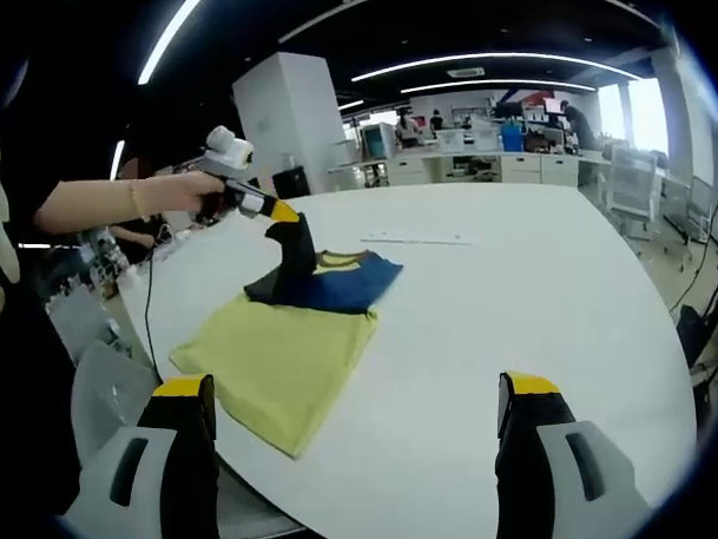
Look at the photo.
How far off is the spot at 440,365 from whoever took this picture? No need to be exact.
11 inches

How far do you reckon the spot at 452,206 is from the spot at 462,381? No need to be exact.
25 inches

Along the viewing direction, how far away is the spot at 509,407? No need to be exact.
3 inches

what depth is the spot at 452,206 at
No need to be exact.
30 inches

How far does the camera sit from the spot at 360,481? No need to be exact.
7 inches

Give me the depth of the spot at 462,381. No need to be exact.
10 inches

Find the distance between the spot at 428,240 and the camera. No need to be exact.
23 inches

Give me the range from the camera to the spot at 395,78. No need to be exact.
194 inches

